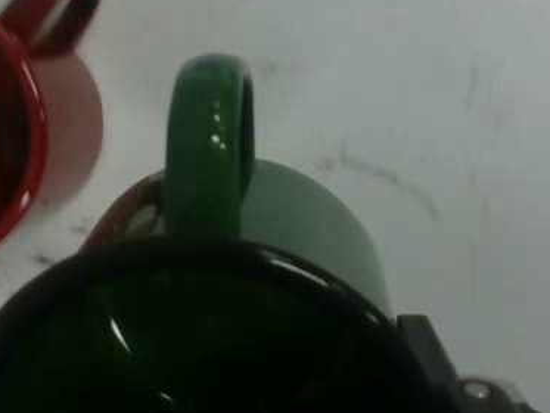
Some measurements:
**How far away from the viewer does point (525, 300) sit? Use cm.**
36.7 cm

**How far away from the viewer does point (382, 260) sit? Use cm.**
37.0 cm

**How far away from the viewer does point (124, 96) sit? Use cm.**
37.1 cm

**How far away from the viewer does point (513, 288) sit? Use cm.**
36.6 cm

